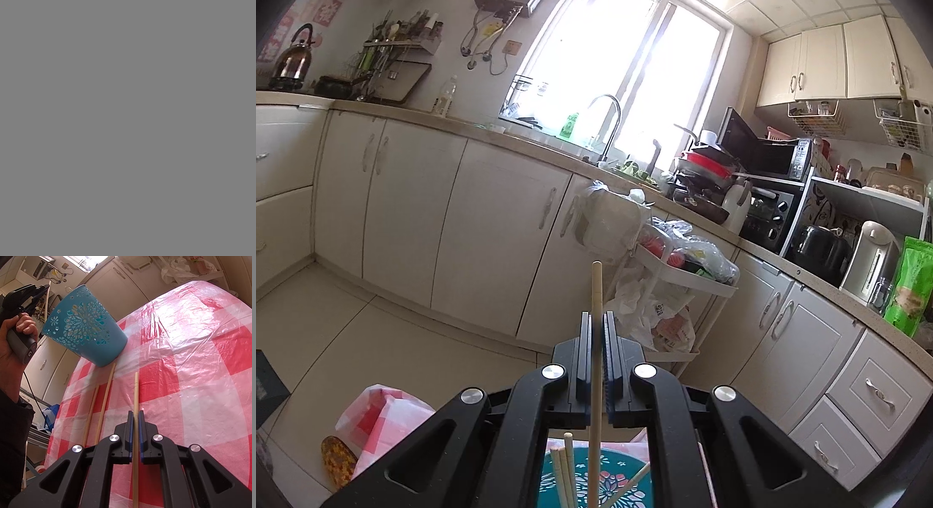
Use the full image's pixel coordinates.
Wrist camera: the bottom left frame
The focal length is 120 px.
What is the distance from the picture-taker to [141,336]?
0.728 ft

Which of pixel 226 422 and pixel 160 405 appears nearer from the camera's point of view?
pixel 226 422

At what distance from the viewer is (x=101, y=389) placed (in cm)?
21.7

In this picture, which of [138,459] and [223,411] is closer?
[223,411]

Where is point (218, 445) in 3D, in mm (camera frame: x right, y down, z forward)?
(69, 48, 59)

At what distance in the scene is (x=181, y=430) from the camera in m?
0.09

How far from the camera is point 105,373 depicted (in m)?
0.24

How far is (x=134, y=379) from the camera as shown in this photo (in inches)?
6.69

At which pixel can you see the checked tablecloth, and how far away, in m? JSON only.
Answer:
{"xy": [212, 382], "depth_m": 0.089}

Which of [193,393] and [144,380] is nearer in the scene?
[193,393]

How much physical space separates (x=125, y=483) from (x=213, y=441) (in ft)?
0.32

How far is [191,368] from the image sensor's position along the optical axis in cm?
11.4

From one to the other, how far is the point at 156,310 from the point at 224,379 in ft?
0.74

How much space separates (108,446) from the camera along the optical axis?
0.07m

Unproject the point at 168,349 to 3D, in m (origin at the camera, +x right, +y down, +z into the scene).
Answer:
(0.057, -0.045, 0.152)

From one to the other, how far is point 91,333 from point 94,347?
31 mm

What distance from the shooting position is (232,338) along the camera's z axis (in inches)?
3.43

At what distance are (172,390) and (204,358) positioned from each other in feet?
0.17
